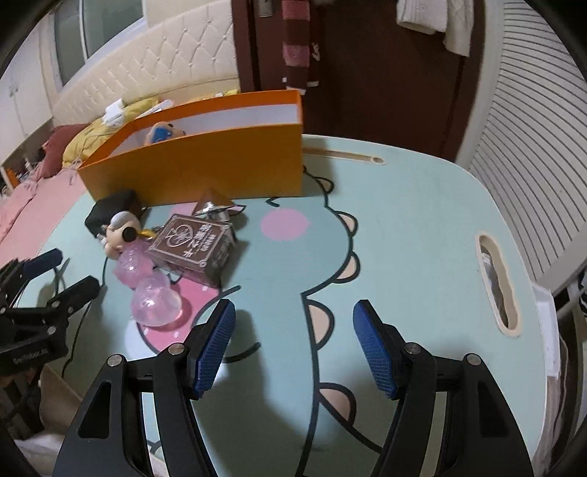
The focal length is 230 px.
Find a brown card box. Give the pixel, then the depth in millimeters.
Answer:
(191, 246), 131 millimeters

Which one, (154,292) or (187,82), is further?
(187,82)

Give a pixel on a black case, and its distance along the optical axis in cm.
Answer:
(110, 211), 14.9 cm

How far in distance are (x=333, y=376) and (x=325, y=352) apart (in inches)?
0.56

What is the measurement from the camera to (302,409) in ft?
0.293

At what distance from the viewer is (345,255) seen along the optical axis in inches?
5.85

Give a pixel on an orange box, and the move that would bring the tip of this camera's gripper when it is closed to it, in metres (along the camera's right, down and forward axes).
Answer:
(206, 165), offset (-0.068, -0.099, 0.030)

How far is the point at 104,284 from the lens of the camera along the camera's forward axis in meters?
0.135

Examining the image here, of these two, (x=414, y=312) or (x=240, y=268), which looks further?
(x=240, y=268)

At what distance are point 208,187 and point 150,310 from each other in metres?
0.110

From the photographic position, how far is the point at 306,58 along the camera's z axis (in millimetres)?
456

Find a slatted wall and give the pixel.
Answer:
[532, 147]

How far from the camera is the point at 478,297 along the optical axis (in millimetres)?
119

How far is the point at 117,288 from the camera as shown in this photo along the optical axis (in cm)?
13.3

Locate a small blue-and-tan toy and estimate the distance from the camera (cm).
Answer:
[161, 133], 20.2 cm

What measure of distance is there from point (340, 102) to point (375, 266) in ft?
2.235

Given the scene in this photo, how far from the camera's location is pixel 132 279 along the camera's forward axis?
4.93 inches

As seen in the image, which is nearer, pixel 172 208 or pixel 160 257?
pixel 160 257

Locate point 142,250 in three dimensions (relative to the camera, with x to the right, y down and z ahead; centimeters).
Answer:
(-10.7, 0.3, 13.6)

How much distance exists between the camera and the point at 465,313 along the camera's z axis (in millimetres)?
113

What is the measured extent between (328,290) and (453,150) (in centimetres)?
79.1

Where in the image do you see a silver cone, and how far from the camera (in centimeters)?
[213, 206], 15.5 centimeters

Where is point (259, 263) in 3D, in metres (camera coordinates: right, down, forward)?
(-0.021, 0.011, 0.147)
